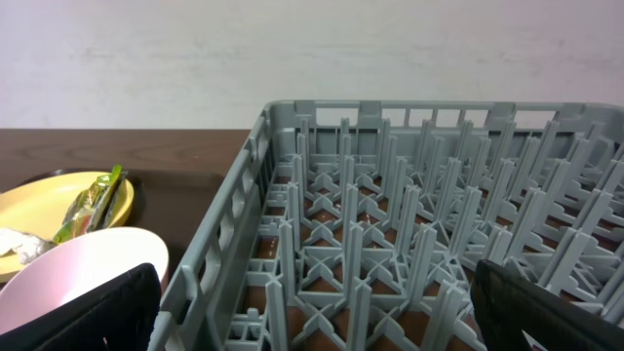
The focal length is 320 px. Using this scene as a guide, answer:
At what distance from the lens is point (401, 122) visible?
514 mm

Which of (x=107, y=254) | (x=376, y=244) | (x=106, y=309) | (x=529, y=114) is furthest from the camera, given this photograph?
(x=529, y=114)

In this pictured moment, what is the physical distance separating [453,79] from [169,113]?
0.534 m

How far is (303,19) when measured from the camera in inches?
20.62

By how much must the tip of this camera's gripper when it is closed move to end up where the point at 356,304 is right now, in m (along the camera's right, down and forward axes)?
(0.029, 0.044, 0.097)

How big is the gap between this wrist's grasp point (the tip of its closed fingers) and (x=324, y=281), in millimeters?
213

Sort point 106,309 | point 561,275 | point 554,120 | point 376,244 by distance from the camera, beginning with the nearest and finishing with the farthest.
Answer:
1. point 106,309
2. point 561,275
3. point 376,244
4. point 554,120

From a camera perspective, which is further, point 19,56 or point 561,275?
point 19,56

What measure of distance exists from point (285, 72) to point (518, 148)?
394 millimetres

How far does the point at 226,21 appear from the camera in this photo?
527mm

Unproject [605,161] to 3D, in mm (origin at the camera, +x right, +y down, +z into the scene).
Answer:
(406, -17, 429)

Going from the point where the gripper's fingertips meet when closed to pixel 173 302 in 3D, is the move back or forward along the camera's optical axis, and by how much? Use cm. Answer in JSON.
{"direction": "forward", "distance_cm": 8.5}

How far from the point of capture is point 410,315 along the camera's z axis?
0.878 ft

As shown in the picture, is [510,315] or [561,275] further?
[561,275]

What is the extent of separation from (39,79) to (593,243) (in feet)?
2.839

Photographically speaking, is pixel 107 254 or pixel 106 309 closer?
pixel 106 309

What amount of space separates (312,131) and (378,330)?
299 mm

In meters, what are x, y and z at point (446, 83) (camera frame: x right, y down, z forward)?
(0.247, -0.163, 0.567)

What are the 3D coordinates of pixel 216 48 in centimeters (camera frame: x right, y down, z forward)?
(-16.0, -21.9, 54.8)

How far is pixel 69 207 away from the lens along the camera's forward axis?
0.397 m

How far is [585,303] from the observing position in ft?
0.875

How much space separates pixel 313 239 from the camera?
337mm

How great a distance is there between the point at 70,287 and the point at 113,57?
0.442 meters

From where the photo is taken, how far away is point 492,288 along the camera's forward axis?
0.085m

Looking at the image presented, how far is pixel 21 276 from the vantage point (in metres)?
0.247

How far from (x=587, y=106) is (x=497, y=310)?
50.5cm

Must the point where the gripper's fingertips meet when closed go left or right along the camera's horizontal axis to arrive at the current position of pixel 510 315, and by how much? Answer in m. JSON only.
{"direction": "right", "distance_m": 0.050}
